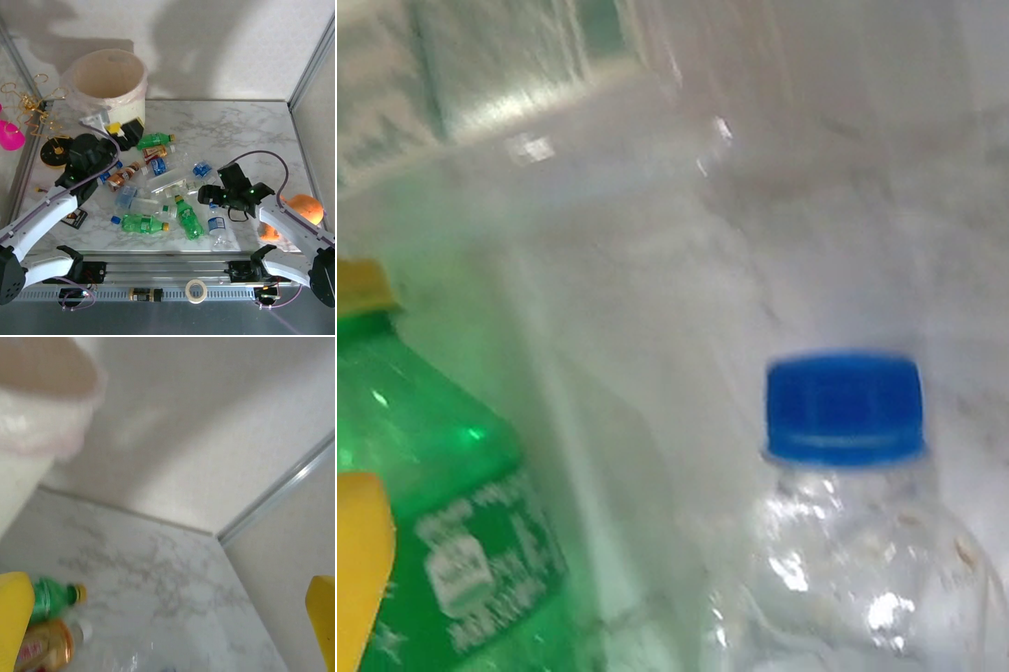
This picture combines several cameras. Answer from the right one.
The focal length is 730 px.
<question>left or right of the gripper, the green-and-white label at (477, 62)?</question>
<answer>My answer: left.</answer>
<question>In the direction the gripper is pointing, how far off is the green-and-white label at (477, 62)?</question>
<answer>Approx. 5.4 cm.</answer>
